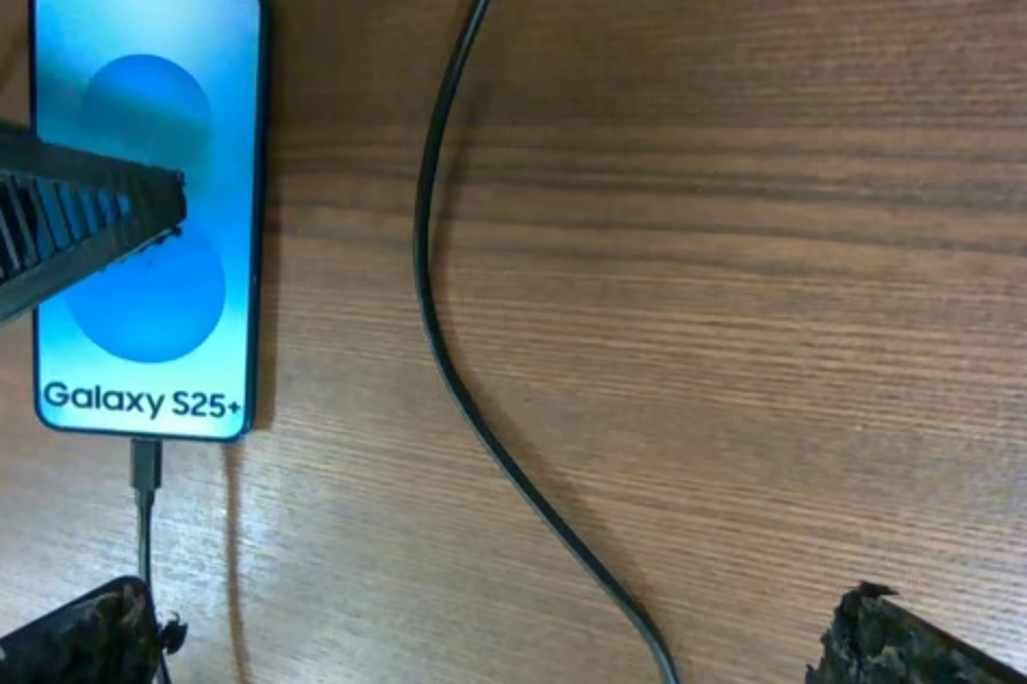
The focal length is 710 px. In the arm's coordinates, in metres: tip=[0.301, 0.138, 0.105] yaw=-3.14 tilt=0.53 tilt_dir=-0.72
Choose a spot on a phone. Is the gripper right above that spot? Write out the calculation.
Phone: pixel (150, 40)
Spot straight below the gripper: (665, 454)
Error right in the image: about -0.177 m
Error up in the image: about 0.132 m
Image right, in the arm's axes = (cos(yaw), sin(yaw)) = (cos(-3.14), sin(-3.14)) = (-1.000, -0.002)
Image up, in the arm's axes = (-sin(yaw), cos(yaw)) = (0.002, -1.000)
Move = error right * image right + error up * image up = -0.177 * (-1.000, -0.002) + 0.132 * (0.002, -1.000) = (0.177, -0.132) m
New position = tip + move = (0.301, 0.138) + (0.177, -0.132) = (0.478, 0.006) m
Distance to move = sqrt(0.177^2 + (-0.132)^2) = 0.221 m
Lined up (within 0.02 m)? 0.221 >= 0.02, so no
